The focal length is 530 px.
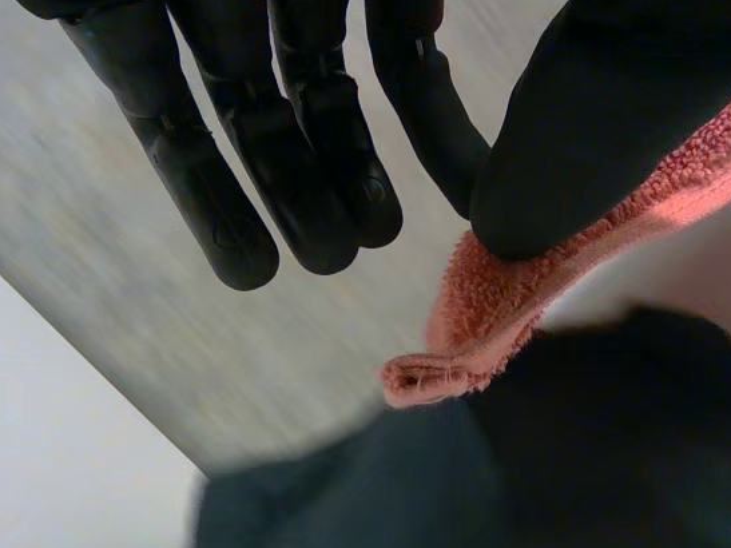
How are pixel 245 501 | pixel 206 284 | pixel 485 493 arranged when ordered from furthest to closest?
pixel 206 284, pixel 245 501, pixel 485 493

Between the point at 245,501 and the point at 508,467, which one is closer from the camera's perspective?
the point at 508,467

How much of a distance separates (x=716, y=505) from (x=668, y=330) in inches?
5.39

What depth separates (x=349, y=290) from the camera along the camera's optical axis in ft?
1.932

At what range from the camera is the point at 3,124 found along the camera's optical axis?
0.537 m

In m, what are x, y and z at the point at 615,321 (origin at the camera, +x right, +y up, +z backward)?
(0.161, -0.031, -0.330)

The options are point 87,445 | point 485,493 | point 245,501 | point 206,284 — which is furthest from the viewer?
point 206,284

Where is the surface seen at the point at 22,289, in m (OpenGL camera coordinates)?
(-0.359, -0.016, -0.558)

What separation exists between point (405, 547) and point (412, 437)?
0.095 metres

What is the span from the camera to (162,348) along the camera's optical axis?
0.581 meters

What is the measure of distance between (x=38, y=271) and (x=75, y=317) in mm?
60

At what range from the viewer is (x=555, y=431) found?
27.3cm

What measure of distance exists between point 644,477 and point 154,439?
0.499m

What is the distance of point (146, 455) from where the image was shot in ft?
1.771

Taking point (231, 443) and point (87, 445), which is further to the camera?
point (231, 443)

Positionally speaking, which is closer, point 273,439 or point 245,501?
point 245,501

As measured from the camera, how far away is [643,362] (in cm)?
29.8

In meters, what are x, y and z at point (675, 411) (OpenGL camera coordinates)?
(0.160, -0.071, -0.263)

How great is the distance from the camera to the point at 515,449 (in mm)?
273

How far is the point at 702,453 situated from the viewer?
9.12 inches

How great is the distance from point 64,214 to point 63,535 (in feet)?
1.039

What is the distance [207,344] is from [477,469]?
0.390 m

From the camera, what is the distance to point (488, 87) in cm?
57.0
